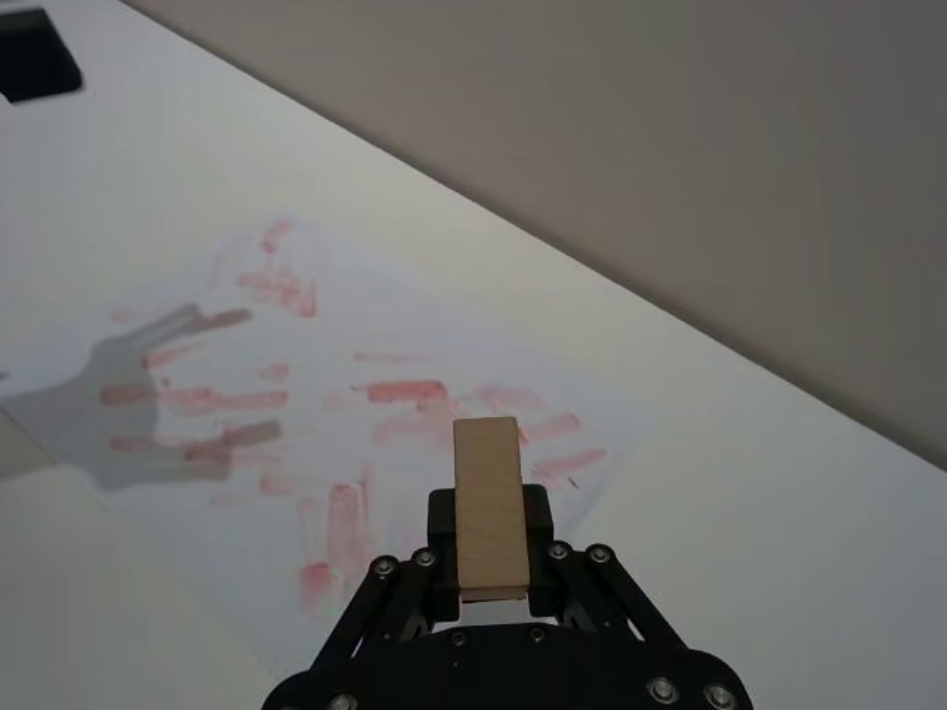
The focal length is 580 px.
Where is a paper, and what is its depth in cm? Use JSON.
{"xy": [261, 403], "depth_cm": 30.0}
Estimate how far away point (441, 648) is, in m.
0.11
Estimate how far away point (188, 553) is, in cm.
25.7
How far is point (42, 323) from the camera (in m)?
0.33
